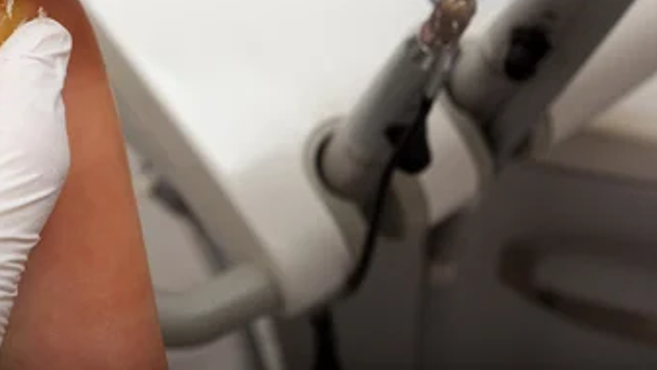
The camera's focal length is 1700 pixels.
Input: Distance, the metal handpiece at (546, 36) to the black cable at (384, 200)? A rough figure will do. Spell it out.
Output: eleven centimetres
Input: Where along the depth axis is the black cable at (384, 200), counting from the camera? A rough figure will do. Spell it out.
Output: seventy-nine centimetres
